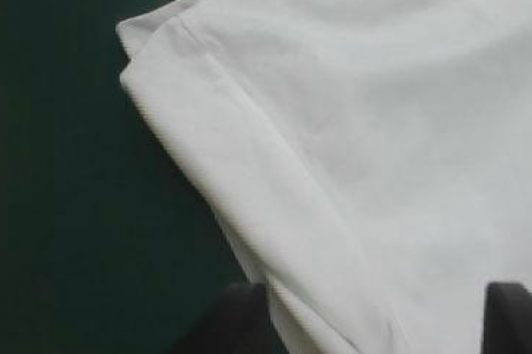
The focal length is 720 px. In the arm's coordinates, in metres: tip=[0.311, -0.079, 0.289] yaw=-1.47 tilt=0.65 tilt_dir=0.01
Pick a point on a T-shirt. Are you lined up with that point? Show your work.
T-shirt: pixel (528, 136)
Going straight down, the gripper lands at: (353, 346)
Error right in the image ≈ 0.086 m
Error up in the image ≈ 0.093 m
Image right, in the arm's axes = (cos(yaw), sin(yaw)) = (cos(-1.47), sin(-1.47)) = (0.101, -0.995)
Image up, in the arm's axes = (-sin(yaw), cos(yaw)) = (0.995, 0.101)
Move = error right × image right + error up × image up = 0.086 × (0.101, -0.995) + 0.093 × (0.995, 0.101) = (0.101, -0.076) m
New position = tip + move = (0.311, -0.079) + (0.101, -0.076) = (0.412, -0.155) m
Length of the move = √(0.101² + (-0.076)²) = 0.126 m
Lined up (within 0.02 m)? 0.126 ≥ 0.02, so no
